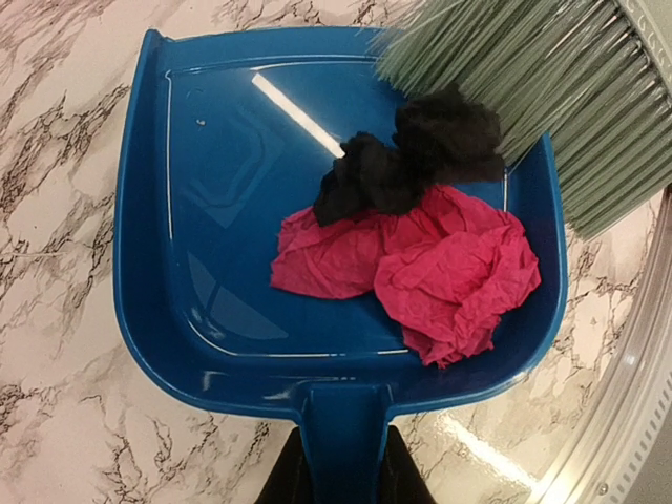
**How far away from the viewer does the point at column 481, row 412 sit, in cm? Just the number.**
18.6

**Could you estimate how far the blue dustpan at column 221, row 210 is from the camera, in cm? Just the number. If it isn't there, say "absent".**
9.5

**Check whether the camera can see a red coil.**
No.

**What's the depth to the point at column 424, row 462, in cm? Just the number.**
17.6

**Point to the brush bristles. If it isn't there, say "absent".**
column 545, row 95

